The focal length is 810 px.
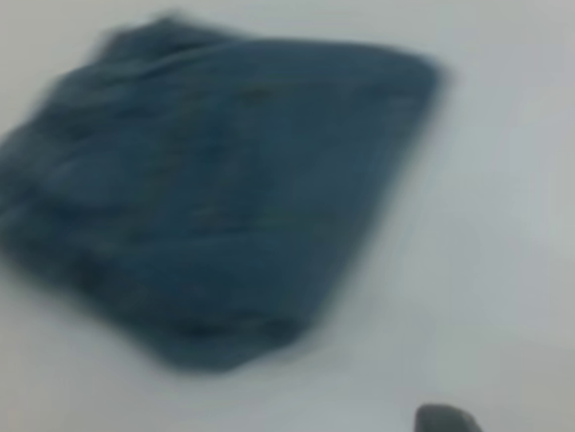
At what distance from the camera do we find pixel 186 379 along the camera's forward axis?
457mm

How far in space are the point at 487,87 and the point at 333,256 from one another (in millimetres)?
170

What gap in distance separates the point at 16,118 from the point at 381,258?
29.0cm

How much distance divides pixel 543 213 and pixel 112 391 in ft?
0.902

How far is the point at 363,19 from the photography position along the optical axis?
61.0cm

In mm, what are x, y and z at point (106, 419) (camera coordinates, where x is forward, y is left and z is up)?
(448, 101, -114)

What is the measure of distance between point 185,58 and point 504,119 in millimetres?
226

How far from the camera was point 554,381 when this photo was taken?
17.17 inches

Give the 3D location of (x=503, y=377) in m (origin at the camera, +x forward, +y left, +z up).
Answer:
(0.440, -0.116, -0.087)

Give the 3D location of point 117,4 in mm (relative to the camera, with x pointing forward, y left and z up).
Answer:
(652, 136, 168)

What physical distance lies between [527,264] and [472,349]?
65mm

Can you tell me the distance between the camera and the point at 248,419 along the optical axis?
0.440 metres

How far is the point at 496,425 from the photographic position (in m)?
0.426

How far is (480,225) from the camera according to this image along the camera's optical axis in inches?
19.53

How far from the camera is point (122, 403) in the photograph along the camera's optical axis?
1.485 ft

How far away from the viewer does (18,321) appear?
49.0 centimetres

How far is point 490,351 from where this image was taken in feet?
1.474

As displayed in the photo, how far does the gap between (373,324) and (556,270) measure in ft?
0.358
